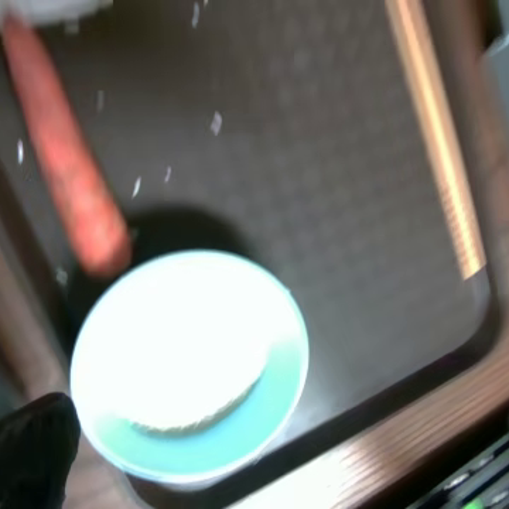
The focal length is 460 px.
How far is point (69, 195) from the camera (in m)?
0.23
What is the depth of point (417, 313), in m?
0.34
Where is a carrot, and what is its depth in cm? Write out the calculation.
Pixel: (94, 225)
Edges: (37, 155), (81, 135)
Size in pixels = sqrt((81 - 37)**2 + (155 - 135)**2) = 48 px
Actual size ~ 2.3 cm
Distance = focal length * actual size / size in pixels = 460 * 2.3 / 48 = 22.0 cm
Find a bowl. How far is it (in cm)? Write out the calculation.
Pixel: (195, 457)
Edges: (151, 479), (227, 253)
Size in pixels = sqrt((227 - 151)**2 + (479 - 253)**2) = 238 px
Actual size ~ 12.2 cm
Distance = focal length * actual size / size in pixels = 460 * 12.2 / 238 = 23.6 cm
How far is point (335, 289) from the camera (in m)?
0.31
